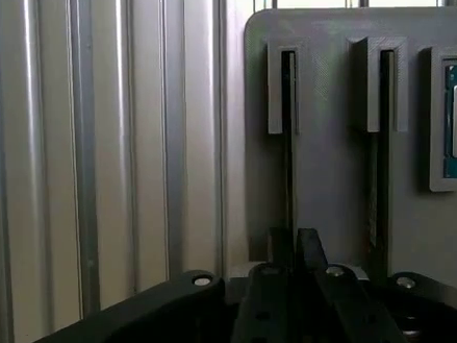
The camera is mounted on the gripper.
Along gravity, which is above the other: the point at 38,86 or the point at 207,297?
the point at 207,297
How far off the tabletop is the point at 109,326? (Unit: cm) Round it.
roughly 10 centimeters
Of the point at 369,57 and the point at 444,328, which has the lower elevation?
the point at 369,57
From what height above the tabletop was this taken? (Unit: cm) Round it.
roughly 18 centimeters
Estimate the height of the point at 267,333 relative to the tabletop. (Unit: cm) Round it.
roughly 10 centimeters
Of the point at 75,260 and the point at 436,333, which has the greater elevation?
the point at 436,333
